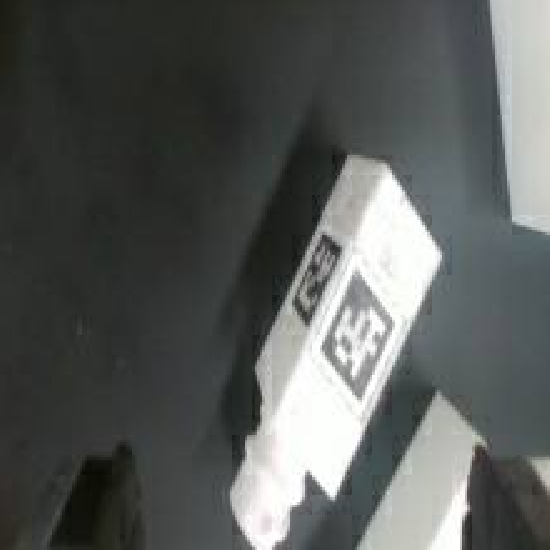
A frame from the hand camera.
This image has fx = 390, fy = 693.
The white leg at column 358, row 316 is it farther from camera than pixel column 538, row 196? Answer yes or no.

no

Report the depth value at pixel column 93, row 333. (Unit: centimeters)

14.4

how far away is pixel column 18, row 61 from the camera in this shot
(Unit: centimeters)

12.9

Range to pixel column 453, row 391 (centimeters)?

18.3

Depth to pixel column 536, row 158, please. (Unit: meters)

0.165

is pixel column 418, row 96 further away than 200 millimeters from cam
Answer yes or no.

no

